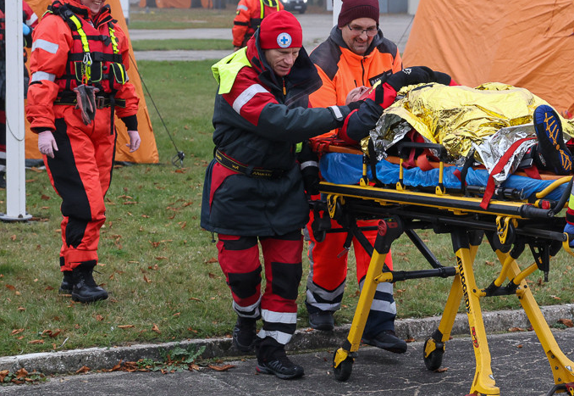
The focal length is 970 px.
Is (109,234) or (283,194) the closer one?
(283,194)

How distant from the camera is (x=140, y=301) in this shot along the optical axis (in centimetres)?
649

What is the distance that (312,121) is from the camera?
4980 millimetres

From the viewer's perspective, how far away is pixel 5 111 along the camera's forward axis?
978 centimetres

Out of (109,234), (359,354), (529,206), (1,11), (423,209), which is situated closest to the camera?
(529,206)

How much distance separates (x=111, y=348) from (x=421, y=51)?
11621 millimetres

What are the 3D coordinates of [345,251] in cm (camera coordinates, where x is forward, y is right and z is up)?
(596, 36, -33)

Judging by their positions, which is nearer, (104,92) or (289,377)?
(289,377)

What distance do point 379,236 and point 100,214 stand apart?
85.7 inches

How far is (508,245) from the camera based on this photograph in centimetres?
428

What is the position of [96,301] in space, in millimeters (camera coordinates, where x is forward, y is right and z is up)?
(6437, -1248, -676)

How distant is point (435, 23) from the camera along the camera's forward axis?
52.3 ft

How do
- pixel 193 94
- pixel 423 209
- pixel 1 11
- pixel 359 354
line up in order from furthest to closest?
pixel 193 94 > pixel 1 11 > pixel 359 354 > pixel 423 209

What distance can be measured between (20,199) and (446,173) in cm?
538

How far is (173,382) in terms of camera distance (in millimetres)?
5341

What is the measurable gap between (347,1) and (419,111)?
116cm

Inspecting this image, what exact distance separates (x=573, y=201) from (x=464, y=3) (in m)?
12.0

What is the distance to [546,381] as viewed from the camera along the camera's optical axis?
209 inches

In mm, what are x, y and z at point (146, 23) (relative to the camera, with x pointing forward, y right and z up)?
(46336, -6618, 8257)

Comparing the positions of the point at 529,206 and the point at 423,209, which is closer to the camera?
the point at 529,206

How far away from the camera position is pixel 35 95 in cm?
617

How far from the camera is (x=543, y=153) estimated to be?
4.27 meters

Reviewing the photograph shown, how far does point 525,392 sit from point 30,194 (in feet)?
21.1
